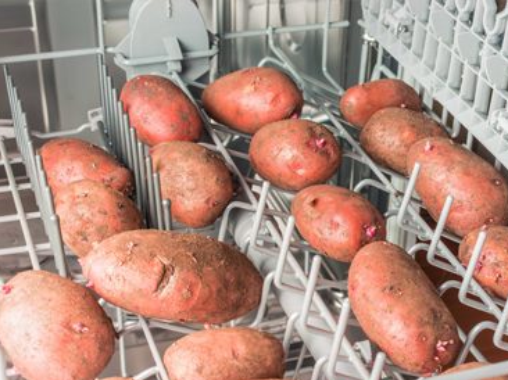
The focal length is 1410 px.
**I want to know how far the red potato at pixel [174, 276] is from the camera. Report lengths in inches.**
approximately 35.9 inches

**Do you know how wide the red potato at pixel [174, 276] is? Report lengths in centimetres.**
approximately 5.7 centimetres

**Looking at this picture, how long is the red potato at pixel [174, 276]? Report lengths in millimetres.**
approximately 118 millimetres

